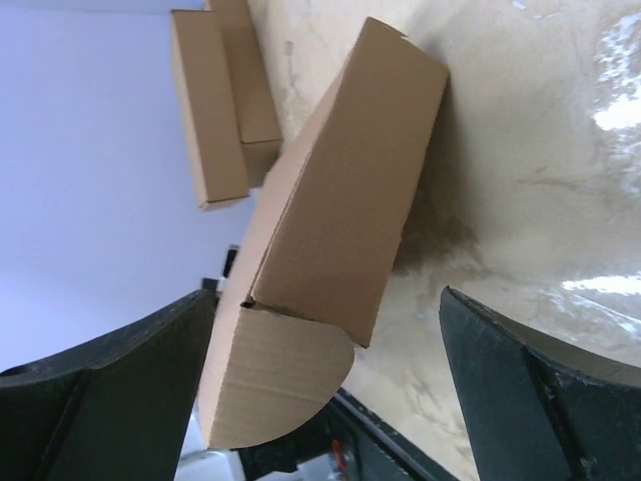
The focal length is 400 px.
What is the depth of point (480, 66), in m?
0.225
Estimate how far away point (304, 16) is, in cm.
42.9
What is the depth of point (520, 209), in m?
0.219
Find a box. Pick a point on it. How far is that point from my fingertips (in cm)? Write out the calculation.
Where the fingertips would meet: pixel (324, 294), depth ≈ 14.9 cm
Box: pixel (305, 286), depth ≈ 18.8 cm
Ahead = object depth − fingertip depth = 18.8 − 14.9 = 3.9 cm
Right of the fingertips ≈ -0.9 cm
Down from the fingertips ≈ 0.1 cm
Straight-line distance = √(ahead² + right² + down²) = √(3.9² + (-0.9)² + 0.1²) = 4.0 cm
